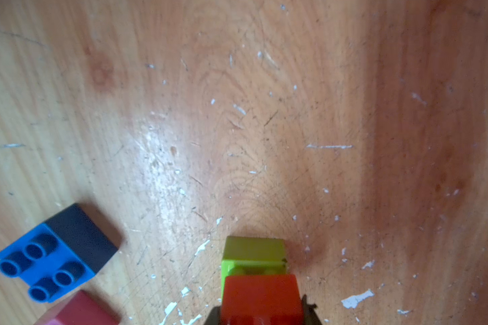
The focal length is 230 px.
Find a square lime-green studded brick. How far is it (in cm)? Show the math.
Position in the image: (254, 256)
Edges: (221, 264), (286, 264)
Apparent size = 286 - 221 = 65 px
Actual size ≈ 3.1 cm
Distance from the camera = focal length × actual size / apparent size = 230 × 3.1 / 65 = 11.0 cm
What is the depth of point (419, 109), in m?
0.10
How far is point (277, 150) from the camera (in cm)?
10.9
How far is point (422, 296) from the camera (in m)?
0.14
